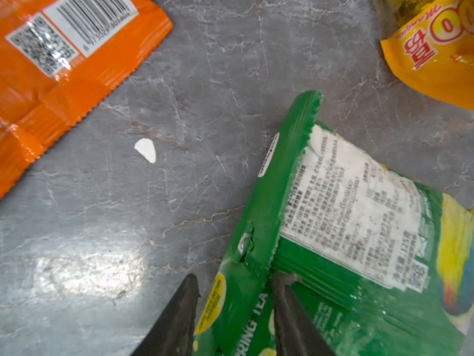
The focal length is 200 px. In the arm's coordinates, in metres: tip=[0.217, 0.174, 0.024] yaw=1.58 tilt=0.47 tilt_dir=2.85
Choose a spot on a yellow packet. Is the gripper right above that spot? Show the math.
Yellow packet: pixel (448, 52)
Where the gripper would land: (231, 285)
Error right in the picture ≈ 0.122 m
Error up in the picture ≈ 0.112 m
Picture right, in the arm's axes = (cos(yaw), sin(yaw)) = (cos(1.58), sin(1.58)) = (-0.009, 1.000)
Picture up, in the arm's axes = (-sin(yaw), cos(yaw)) = (-1.000, -0.009)
Move = error right × picture right + error up × picture up = 0.122 × (-0.009, 1.000) + 0.112 × (-1.000, -0.009) = (-0.113, 0.121) m
Target = tip + move = (0.217, 0.174) + (-0.113, 0.121) = (0.104, 0.295) m
Distance to move = √((-0.113)² + 0.121²) = 0.166 m
Lined up (within 0.02 m)? 0.166 ≥ 0.02, so no
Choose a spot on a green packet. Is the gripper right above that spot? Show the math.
Green packet: pixel (383, 246)
Where the gripper would land: (231, 285)
Error right in the picture ≈ 0.067 m
Error up in the picture ≈ 0.019 m
Picture right, in the arm's axes = (cos(yaw), sin(yaw)) = (cos(1.58), sin(1.58)) = (-0.009, 1.000)
Picture up, in the arm's axes = (-sin(yaw), cos(yaw)) = (-1.000, -0.009)
Move = error right × picture right + error up × picture up = 0.067 × (-0.009, 1.000) + 0.019 × (-1.000, -0.009) = (-0.020, 0.067) m
Target = tip + move = (0.217, 0.174) + (-0.020, 0.067) = (0.197, 0.241) m
Distance to move = √((-0.020)² + 0.067²) = 0.070 m
Lined up (within 0.02 m)? 0.070 ≥ 0.02, so no
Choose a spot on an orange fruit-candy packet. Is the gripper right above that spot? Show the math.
Orange fruit-candy packet: pixel (35, 58)
Where the gripper would land: (231, 285)
Error right in the picture ≈ -0.078 m
Error up in the picture ≈ 0.093 m
Picture right, in the arm's axes = (cos(yaw), sin(yaw)) = (cos(1.58), sin(1.58)) = (-0.009, 1.000)
Picture up, in the arm's axes = (-sin(yaw), cos(yaw)) = (-1.000, -0.009)
Move = error right × picture right + error up × picture up = -0.078 × (-0.009, 1.000) + 0.093 × (-1.000, -0.009) = (-0.092, -0.079) m
Target = tip + move = (0.217, 0.174) + (-0.092, -0.079) = (0.125, 0.095) m
Distance to move = √((-0.092)² + (-0.079)²) = 0.121 m
Lined up (within 0.02 m)? 0.121 ≥ 0.02, so no
